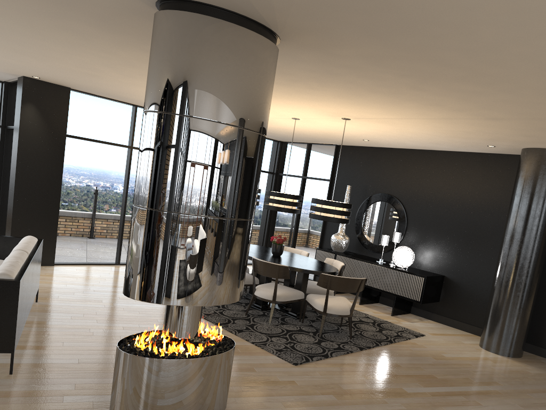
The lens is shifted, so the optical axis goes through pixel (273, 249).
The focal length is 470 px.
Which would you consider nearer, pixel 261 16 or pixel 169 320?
pixel 261 16

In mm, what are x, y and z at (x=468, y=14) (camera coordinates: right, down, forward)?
(987, -1187, 2370)

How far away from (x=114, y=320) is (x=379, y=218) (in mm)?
5015

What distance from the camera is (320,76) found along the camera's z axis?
4080 millimetres

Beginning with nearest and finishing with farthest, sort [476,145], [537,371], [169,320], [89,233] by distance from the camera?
1. [169,320]
2. [537,371]
3. [476,145]
4. [89,233]

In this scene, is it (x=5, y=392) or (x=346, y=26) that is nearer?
(x=346, y=26)

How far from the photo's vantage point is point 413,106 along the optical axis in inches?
185

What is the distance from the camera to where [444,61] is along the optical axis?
10.4 ft

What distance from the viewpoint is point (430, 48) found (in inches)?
116

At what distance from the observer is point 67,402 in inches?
133

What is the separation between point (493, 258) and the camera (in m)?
7.02

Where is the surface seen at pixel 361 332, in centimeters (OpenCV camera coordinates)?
(118, 110, 629)

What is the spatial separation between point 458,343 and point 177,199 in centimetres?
511

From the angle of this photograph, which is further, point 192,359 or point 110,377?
point 110,377

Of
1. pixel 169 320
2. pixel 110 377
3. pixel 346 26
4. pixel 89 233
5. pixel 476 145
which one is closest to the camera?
pixel 346 26

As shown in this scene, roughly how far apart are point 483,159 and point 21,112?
6.81 m

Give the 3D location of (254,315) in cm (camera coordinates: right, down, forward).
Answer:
(-25, 87, 633)

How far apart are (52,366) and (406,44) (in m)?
3.62

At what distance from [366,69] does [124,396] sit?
2.96 metres

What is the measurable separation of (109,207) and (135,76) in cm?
309

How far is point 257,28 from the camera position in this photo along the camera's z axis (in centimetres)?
299

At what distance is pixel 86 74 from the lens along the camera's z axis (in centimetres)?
573

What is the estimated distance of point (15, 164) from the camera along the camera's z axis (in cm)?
678
